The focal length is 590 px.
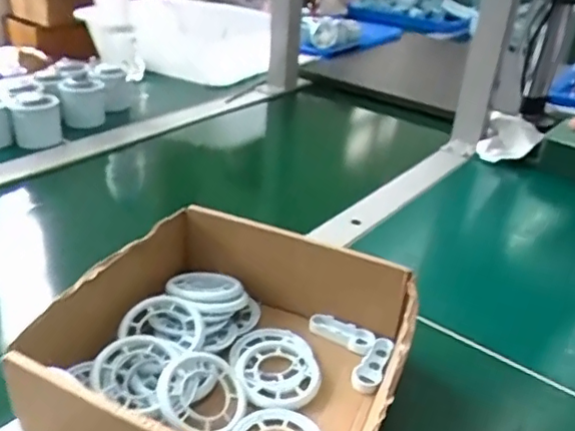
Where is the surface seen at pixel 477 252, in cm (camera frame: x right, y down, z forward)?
(29.1, 5.6, 89.8)

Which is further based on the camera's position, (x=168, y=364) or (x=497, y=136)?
(x=497, y=136)

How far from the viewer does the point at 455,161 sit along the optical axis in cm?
77.6

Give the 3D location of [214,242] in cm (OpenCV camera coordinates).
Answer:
(-5.8, 2.1, 46.5)

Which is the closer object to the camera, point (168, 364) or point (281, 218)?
point (168, 364)

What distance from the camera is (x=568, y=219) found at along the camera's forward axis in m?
0.731

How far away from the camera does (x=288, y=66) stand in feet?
3.121

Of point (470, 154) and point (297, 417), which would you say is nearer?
point (297, 417)

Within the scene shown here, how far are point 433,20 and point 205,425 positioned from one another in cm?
153.4

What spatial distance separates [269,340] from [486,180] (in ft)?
1.490

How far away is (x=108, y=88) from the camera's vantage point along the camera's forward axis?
0.778 meters

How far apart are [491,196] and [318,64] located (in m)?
0.488

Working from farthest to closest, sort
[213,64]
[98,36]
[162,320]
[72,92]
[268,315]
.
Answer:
[213,64]
[98,36]
[72,92]
[268,315]
[162,320]

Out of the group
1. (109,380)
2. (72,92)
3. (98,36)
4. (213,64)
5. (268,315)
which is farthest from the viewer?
(213,64)

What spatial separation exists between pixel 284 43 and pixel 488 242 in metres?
0.434

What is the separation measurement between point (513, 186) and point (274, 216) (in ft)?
1.745

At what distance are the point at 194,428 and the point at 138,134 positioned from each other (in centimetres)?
67.3

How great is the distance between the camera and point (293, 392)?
15.28 inches

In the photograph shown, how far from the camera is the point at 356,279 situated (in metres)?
0.431

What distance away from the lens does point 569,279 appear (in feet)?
2.827

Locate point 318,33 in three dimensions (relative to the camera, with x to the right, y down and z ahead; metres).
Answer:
(0.061, -0.360, 1.161)

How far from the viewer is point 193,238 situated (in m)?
0.470

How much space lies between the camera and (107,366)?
368 mm
